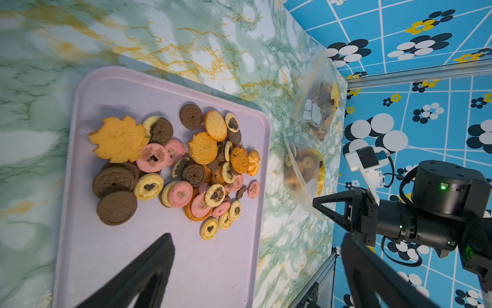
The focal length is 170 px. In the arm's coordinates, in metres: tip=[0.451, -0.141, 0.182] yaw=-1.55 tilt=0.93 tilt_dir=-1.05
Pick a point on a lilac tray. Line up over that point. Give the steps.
Lilac tray: pixel (202, 266)
Spot straight below the gripper: (149, 185)
Offset right in the picture: about 0.073 m
Offset up in the picture: about -0.139 m
Picture right, in the arm's axes = (cos(yaw), sin(yaw)) = (cos(-1.55), sin(-1.55)) = (0.021, -1.000)
Picture up, in the arm's axes = (-sin(yaw), cos(yaw)) = (1.000, 0.021)
Move = offset right * picture right + offset up * picture up = 0.073 * (0.021, -1.000) + (-0.139) * (1.000, 0.021) = (-0.137, -0.076) m
Goal = tip + move = (0.451, -0.141) + (-0.137, -0.076) = (0.314, -0.217) m
Distance to move = sqrt((-0.137)^2 + (-0.076)^2) = 0.157 m
Lined up to begin with (within 0.02 m)? 0.157 >= 0.02, so no
